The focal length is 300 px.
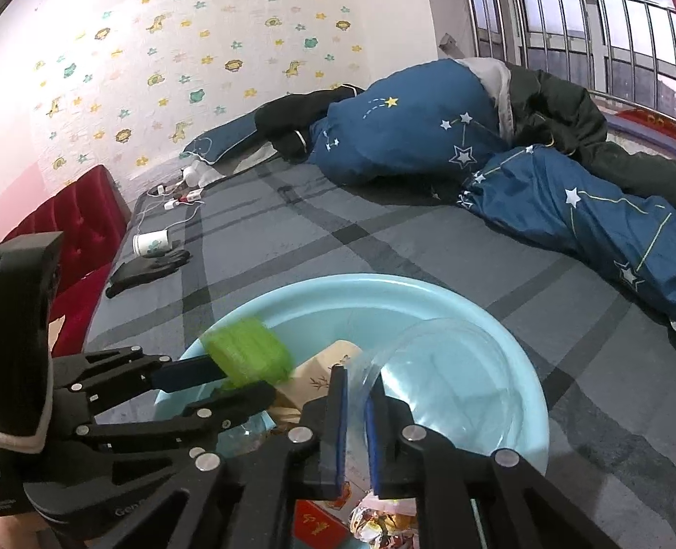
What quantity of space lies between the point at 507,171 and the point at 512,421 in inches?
17.29

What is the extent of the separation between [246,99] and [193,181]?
2.184ft

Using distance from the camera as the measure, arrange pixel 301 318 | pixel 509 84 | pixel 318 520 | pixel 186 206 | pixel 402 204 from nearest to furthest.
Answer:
1. pixel 318 520
2. pixel 301 318
3. pixel 509 84
4. pixel 402 204
5. pixel 186 206

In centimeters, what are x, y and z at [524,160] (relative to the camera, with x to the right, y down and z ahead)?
(30.5, -19.7, 40.7)

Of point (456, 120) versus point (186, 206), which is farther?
point (186, 206)

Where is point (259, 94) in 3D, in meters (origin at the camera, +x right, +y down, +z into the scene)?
(-0.457, -1.039, 1.464)

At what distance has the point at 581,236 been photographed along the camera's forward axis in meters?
0.317

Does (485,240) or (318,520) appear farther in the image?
(485,240)

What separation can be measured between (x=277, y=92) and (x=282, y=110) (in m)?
0.685

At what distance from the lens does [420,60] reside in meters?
1.222

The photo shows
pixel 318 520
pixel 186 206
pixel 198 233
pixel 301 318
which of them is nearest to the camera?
pixel 318 520

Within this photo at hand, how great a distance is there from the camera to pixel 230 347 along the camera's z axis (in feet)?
0.559

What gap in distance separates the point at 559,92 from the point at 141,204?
154.1 cm

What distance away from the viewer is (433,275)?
1.346ft

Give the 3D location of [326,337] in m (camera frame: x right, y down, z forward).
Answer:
(-0.011, 0.061, 0.289)

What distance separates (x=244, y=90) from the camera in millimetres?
1411

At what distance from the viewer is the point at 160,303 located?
48.5 cm

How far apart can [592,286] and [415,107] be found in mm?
412

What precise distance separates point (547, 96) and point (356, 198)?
0.496m

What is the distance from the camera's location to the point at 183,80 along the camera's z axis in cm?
122.1

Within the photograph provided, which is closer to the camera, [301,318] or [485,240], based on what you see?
[301,318]

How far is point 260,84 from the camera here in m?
1.433

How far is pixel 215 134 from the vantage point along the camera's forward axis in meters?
1.140
